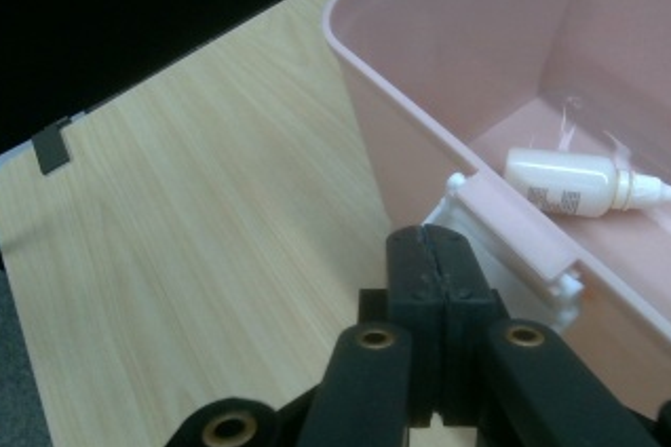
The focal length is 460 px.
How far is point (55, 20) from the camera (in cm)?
40.3
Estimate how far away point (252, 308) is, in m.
0.250
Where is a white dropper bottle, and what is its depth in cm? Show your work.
Location: (572, 184)
Endpoints: (589, 216), (595, 157)
Size in pixels = sqrt((595 - 589)^2 + (216 - 157)^2) = 59 px
Real size ≈ 2.9 cm
Depth = focal length * real size / size in pixels = 460 * 2.9 / 59 = 22.6 cm
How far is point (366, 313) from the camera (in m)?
0.081
